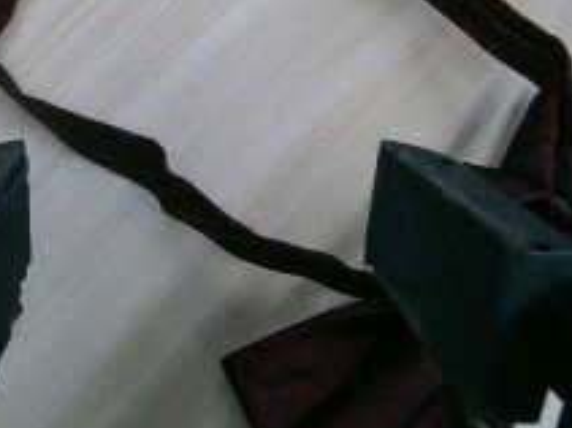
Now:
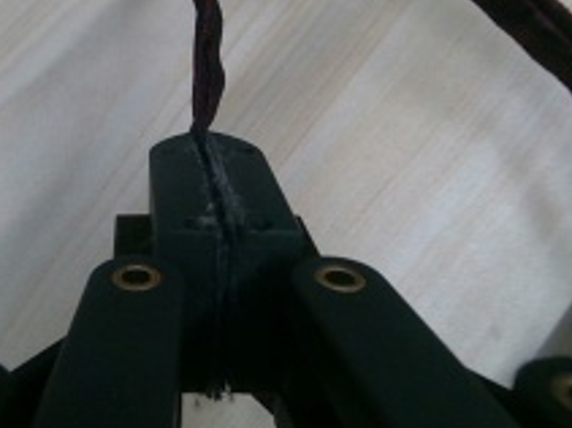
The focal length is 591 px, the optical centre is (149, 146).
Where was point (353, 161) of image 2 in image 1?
[267, 35]
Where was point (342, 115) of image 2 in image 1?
out of view
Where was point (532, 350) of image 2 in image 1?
hidden
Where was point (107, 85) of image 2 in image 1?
out of view
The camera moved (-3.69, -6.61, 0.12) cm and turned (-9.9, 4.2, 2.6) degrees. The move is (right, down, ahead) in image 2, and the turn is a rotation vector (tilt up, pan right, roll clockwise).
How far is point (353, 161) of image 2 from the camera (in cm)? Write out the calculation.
Same point in image 1: (267, 35)
Lens distortion: small
With the camera's turn undone = (267, 35) rotated by (9.9, -4.2, -2.6) degrees = (219, -78)
Parallax in y = -78 - 161 = -239 px
Pixels from centre = -78 - 146 = -224 px
Depth = (focal length * move down - pixels from centre * move ahead) / parallax = (591 * (-6.61) - (-224) * 0.12) / (-239) = (-3906.51 - (-26.88)) / (-239) = -3879.63 / (-239) = 16.2 cm
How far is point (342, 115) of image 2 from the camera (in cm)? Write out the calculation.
Same point in image 1: out of view, so can't triangulate
Estimated depth ≈ 16.5 cm
